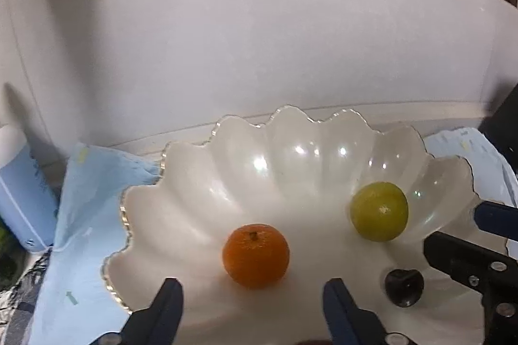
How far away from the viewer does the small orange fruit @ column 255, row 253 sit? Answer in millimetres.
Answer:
It's about 189 millimetres away.
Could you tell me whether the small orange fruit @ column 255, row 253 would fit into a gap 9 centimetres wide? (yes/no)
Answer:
yes
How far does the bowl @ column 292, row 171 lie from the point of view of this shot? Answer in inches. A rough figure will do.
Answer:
Roughly 11 inches.
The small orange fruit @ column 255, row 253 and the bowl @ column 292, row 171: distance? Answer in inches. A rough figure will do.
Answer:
It's about 4 inches.
